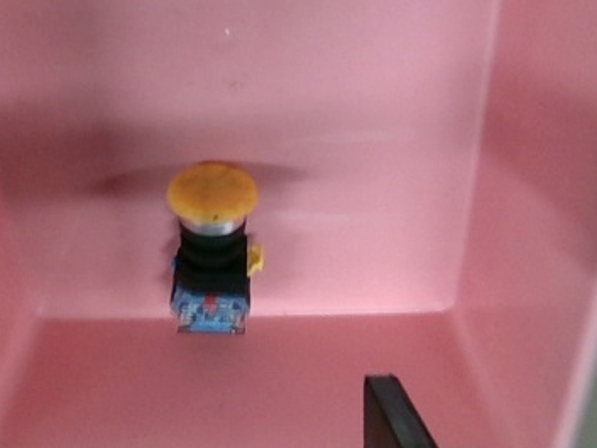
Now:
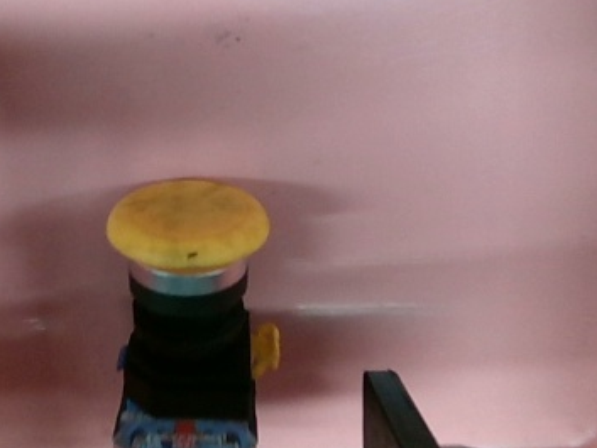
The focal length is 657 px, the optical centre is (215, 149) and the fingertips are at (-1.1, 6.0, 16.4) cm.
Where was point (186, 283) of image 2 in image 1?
[212, 229]
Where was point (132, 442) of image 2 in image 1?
[180, 308]
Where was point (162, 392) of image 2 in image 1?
[197, 282]
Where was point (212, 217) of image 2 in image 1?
[225, 192]
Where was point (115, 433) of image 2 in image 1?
[170, 303]
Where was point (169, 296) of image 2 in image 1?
[202, 236]
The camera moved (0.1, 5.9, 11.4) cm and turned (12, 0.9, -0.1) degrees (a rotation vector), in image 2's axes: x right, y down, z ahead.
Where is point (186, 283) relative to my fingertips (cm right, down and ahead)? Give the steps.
In image 1: (212, 229)
Lens distortion: small
Without the rotation = (212, 229) rotated by (-12, -0.9, 0.1) degrees = (201, 375)
Shift in y = 375 - 283 = 92 px
Pixels from centre = 375 - 149 = 226 px
Depth = (focal length * move down - pixels from centre * move ahead) / shift = (657 * 5.9 - 226 * 11.4) / 92 = (3876.3 - 2576.4) / 92 = 1299.9 / 92 = 14.1 cm
Right of the camera = (x - centre x) * depth / focal length = (186 - 215) * 14.1 / 657 = -0.6 cm
Down from the camera = (y - centre y) * depth / focal length = (283 - 149) * 14.1 / 657 = 2.9 cm
From the fingertips = (right, down, depth) - fingertips = (-0.6, 2.9, 14.1) - (-1.1, 6.0, 16.4) = (0.5, -3.1, -2.3) cm
Would closing now pinch that exact spot? no
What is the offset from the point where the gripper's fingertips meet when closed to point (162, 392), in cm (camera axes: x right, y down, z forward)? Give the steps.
In image 1: (197, 282)
Lens distortion: too large to triangulate
Estimated depth ~ 15.8 cm
Right of the camera = (x - centre x) * depth / focal length = (162 - 215) * 15.8 / 657 = -1.3 cm
Down from the camera = (y - centre y) * depth / focal length = (392 - 149) * 15.8 / 657 = 5.8 cm
From the fingertips = (right, down, depth) - fingertips = (-1.3, 5.8, 15.8) - (-1.1, 6.0, 16.4) = (-0.2, -0.2, -0.6) cm
Would closing now pinch that exact spot? yes
